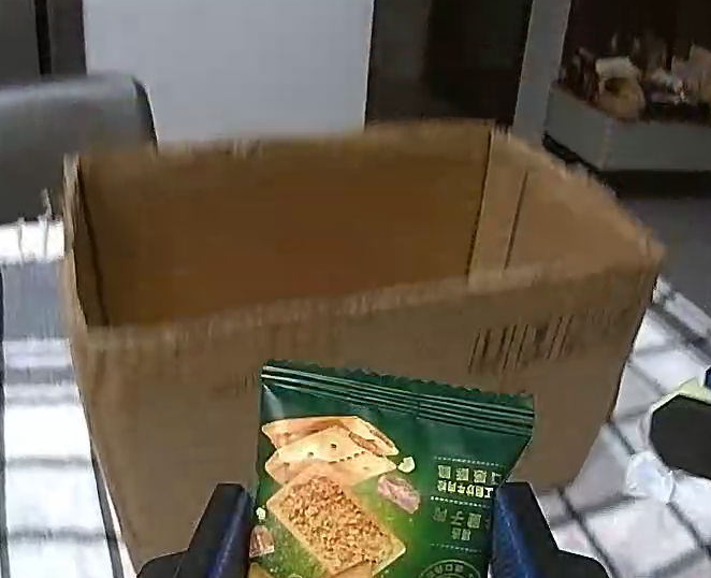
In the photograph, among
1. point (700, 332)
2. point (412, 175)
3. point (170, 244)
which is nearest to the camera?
point (170, 244)

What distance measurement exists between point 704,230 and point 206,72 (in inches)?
77.70

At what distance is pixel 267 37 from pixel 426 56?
2.415 meters

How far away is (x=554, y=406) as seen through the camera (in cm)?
28.0

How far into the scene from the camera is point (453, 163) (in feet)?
1.193

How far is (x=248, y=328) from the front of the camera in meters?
0.198

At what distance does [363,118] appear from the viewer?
4.761ft

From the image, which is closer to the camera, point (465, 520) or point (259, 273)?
point (465, 520)

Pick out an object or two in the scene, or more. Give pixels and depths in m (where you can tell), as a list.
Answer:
- dark green cracker packet (368, 571): 0.107 m
- open cardboard box (358, 291)

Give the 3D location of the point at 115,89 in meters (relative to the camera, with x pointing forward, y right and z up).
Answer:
(0.591, -0.232, 0.195)

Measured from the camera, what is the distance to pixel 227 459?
0.745 feet

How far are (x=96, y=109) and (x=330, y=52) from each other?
2.770ft

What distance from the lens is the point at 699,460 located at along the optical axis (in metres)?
0.138

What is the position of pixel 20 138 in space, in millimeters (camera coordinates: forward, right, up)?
(567, -321, 149)

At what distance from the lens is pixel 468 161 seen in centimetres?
36.6

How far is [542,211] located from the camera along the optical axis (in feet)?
1.101

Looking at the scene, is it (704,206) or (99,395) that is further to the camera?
(704,206)

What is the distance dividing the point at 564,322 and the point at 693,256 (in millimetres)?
2185
